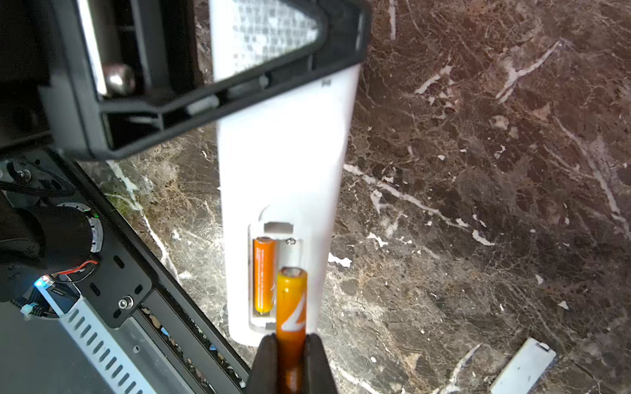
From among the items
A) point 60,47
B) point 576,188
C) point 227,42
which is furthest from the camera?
point 576,188

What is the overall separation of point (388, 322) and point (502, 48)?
0.869 ft

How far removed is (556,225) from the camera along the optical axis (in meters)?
0.267

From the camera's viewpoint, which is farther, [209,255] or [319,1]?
[209,255]

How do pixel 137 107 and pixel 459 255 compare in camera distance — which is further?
pixel 459 255

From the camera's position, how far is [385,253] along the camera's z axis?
270 millimetres

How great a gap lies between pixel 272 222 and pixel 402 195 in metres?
0.188

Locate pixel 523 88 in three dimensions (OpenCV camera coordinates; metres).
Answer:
(0.190, -0.094, 0.270)

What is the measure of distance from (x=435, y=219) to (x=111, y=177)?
0.345m

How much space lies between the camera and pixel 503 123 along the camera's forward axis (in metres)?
0.269

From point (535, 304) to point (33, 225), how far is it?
17.81 inches

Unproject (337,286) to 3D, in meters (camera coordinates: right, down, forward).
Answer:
(0.021, 0.083, 0.271)

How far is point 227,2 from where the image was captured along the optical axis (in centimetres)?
7.4

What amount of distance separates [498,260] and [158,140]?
11.68 inches

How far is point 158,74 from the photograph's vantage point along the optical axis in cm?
7.1

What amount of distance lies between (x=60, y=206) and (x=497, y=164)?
1.403 feet

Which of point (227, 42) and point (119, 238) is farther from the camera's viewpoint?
point (119, 238)

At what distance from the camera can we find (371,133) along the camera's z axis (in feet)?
0.894

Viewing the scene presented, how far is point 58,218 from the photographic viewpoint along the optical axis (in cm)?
22.8

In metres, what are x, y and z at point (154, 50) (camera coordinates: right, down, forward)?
(-0.044, -0.037, 0.069)

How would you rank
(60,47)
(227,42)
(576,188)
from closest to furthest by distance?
(60,47), (227,42), (576,188)

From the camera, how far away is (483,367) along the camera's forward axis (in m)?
0.266

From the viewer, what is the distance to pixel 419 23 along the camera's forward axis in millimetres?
273
